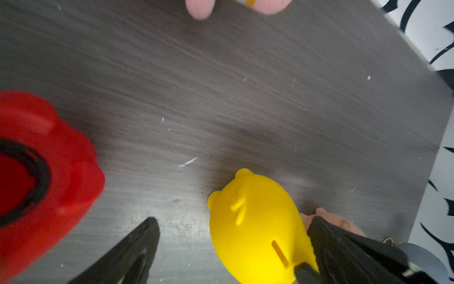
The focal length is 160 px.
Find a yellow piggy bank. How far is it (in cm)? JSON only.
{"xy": [260, 240], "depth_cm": 13.7}
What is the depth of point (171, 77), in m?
0.18
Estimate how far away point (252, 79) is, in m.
0.21
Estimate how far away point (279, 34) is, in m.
0.22
